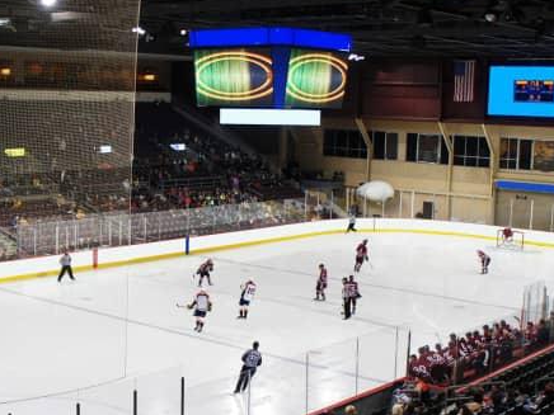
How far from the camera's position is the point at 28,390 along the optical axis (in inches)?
573

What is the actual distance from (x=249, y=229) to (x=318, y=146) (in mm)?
12525

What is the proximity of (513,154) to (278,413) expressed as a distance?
90.8 ft

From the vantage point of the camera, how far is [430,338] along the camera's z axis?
62.4 ft

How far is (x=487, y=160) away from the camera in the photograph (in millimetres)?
39600

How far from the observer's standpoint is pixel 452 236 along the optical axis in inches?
1435

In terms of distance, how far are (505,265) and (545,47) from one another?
29.2ft

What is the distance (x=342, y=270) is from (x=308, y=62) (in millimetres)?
6531

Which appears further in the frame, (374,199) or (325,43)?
(374,199)

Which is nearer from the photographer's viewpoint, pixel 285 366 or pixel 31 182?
pixel 31 182

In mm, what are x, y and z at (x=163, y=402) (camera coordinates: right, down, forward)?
(-1496, 2575, 12331)

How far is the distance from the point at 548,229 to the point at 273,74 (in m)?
19.0

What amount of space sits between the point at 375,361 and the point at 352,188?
1081 inches

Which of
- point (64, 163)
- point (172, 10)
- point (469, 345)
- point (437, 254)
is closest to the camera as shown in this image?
point (64, 163)

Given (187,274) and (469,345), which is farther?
(187,274)

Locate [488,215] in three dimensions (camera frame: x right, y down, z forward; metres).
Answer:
(8.68, 0.32, 39.13)

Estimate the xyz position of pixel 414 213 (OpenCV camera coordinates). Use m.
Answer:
(5.95, 0.28, 41.07)

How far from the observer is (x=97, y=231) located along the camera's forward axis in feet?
78.3

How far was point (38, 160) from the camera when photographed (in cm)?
1057

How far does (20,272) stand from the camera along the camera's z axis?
2396 centimetres

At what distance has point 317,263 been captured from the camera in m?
28.8

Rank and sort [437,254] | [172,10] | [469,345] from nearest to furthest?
[469,345]
[172,10]
[437,254]

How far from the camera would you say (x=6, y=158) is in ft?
34.2
